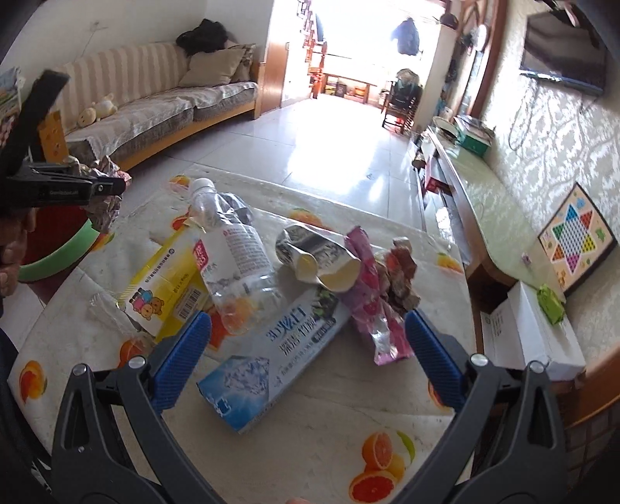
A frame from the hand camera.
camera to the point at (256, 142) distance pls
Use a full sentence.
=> In this image, the depth of the point at (256, 142) is roughly 62.9 inches.
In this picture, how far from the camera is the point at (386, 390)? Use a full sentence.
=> From the look of it, the point at (386, 390) is 7.3 inches from the camera.
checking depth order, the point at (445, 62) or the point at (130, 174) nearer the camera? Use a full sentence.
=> Between the point at (130, 174) and the point at (445, 62), the nearer to the camera turns out to be the point at (130, 174).
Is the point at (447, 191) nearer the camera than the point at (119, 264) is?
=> no
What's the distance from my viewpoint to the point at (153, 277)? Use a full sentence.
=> From the look of it, the point at (153, 277) is 6.7 inches from the camera.
